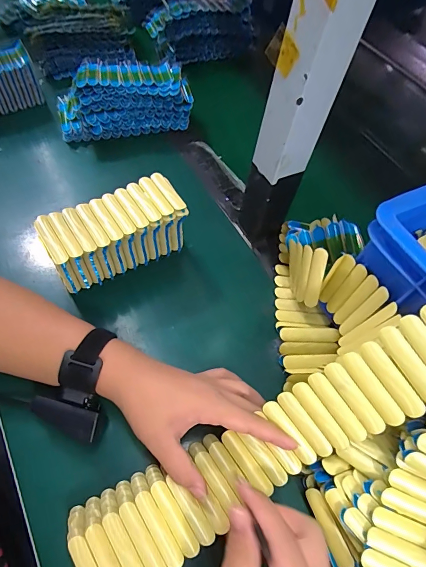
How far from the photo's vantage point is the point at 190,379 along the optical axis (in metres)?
0.309

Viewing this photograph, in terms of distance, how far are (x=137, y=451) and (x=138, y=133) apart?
47.1 centimetres

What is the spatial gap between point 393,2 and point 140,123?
2.631 feet

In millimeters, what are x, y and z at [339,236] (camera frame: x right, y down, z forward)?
(141, -49, 440)

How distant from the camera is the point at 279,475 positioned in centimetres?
30.3

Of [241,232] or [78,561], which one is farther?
[241,232]

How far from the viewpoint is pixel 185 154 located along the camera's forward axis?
56.2 cm

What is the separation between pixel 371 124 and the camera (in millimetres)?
1111

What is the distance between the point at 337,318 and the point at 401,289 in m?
0.073

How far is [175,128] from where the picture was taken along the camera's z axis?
0.584 meters

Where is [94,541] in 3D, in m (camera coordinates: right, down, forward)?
(-0.097, 0.210, 0.253)

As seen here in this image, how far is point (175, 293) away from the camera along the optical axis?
43.5 centimetres

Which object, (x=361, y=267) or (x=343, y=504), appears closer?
(x=343, y=504)

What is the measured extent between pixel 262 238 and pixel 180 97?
0.254m

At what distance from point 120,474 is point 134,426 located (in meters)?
0.060

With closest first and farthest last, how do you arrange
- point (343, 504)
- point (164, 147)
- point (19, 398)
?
point (343, 504)
point (19, 398)
point (164, 147)

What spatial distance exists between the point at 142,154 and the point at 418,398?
476mm

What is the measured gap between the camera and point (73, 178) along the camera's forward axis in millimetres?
533

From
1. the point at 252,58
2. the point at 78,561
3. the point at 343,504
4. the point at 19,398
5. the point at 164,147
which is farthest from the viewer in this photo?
the point at 252,58

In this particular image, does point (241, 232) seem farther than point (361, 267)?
Yes

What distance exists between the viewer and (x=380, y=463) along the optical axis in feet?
0.960

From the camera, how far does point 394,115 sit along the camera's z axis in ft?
3.600

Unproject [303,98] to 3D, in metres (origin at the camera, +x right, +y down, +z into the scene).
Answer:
(0.071, -0.151, 0.327)
